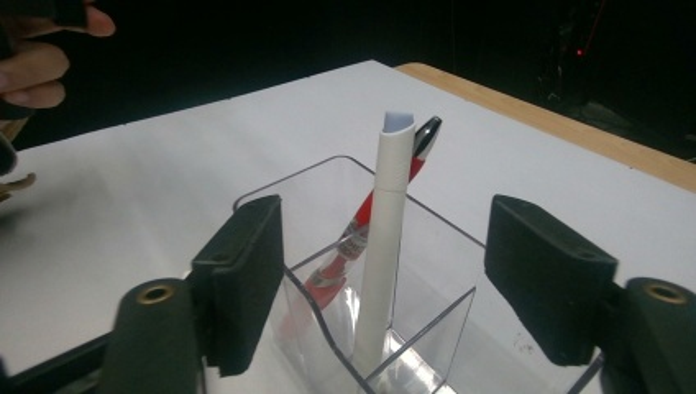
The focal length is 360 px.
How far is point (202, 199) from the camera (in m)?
0.317
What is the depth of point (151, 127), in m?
0.430
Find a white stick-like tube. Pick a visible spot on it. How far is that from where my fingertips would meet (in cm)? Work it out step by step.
Where the fingertips would meet: pixel (376, 217), depth ≈ 11.2 cm
White stick-like tube: pixel (394, 151), depth ≈ 12.7 cm
Forward = object depth - fingertip depth = 12.7 - 11.2 = 1.5 cm
Right of the fingertips ≈ 0.8 cm
Down from the fingertips ≈ -2.3 cm
Straight-line distance = √(forward² + right² + down²) = √(1.5² + 0.8² + (-2.3)²) = 2.9 cm
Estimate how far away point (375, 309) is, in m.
0.145
